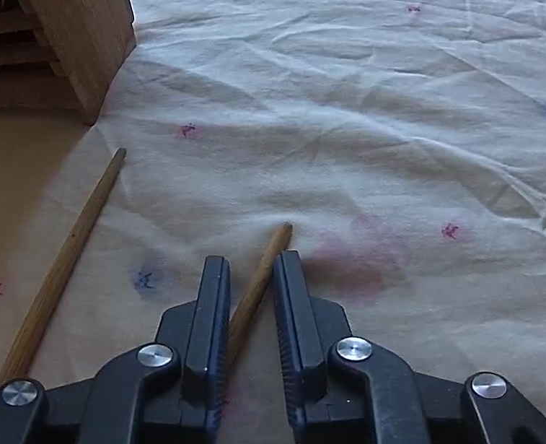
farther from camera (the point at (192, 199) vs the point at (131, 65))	the point at (131, 65)
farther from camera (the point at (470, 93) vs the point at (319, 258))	the point at (470, 93)
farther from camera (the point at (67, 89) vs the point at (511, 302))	the point at (67, 89)
